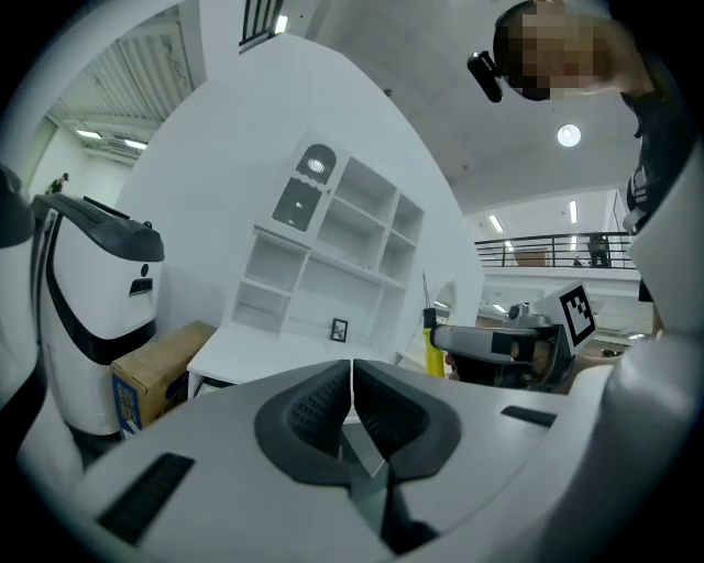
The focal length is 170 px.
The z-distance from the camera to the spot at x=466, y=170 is 396.8 cm.
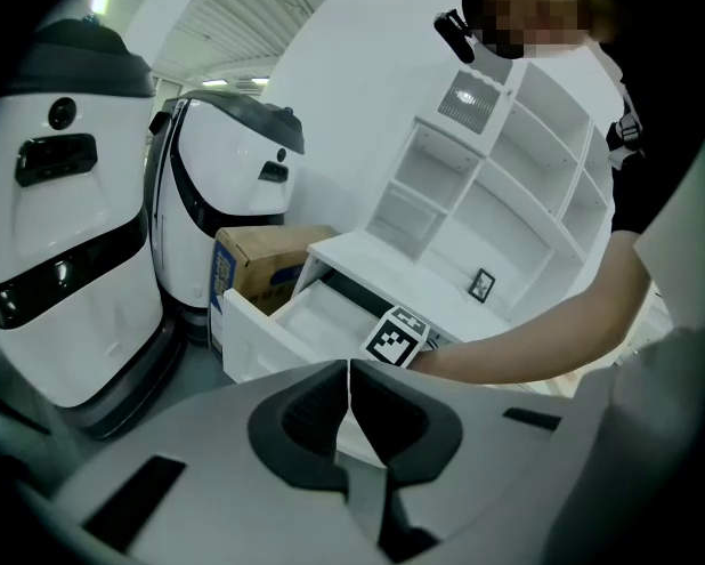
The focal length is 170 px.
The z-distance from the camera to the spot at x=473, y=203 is 72.9 cm.
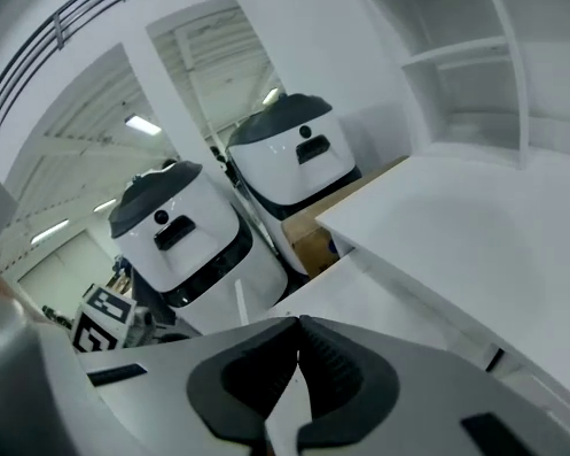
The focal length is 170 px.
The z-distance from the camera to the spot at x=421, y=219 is 22.9 cm.
